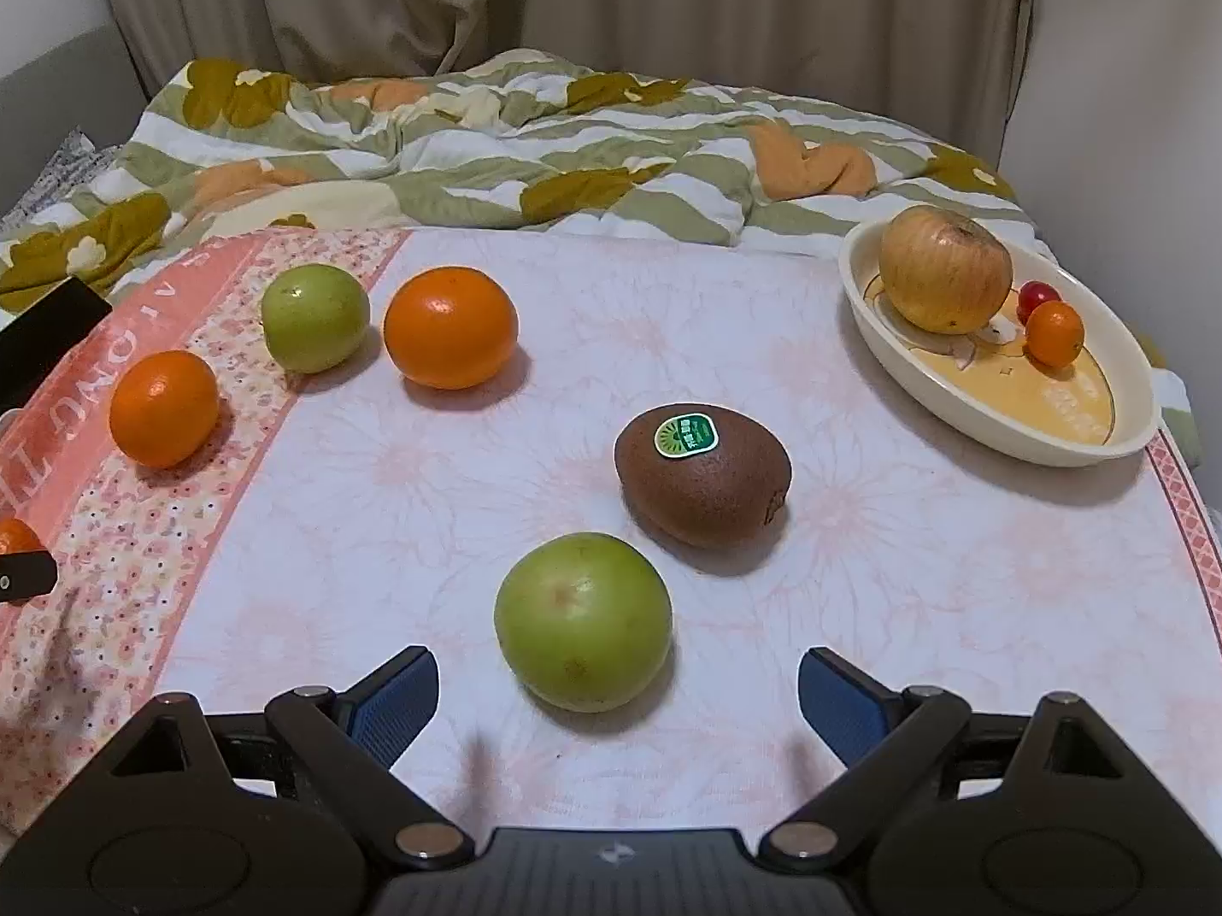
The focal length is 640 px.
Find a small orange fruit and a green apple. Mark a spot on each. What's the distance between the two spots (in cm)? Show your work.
Small orange fruit: pixel (450, 327), depth: about 25.0 cm
Green apple: pixel (584, 609), depth: about 16.8 cm
Difference in the image plane: about 11.7 cm
Depth difference = 25.0 - 16.8 = 8.2 cm
Total distance = sqrt(difference in the image plane^2 + depth difference^2) = sqrt(11.7^2 + 8.2^2) = 14.3 cm
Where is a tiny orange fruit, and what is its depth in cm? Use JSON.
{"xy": [1054, 327], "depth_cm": 27.7}
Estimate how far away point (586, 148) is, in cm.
83.3
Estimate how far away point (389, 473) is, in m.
0.250
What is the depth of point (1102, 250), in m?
0.761
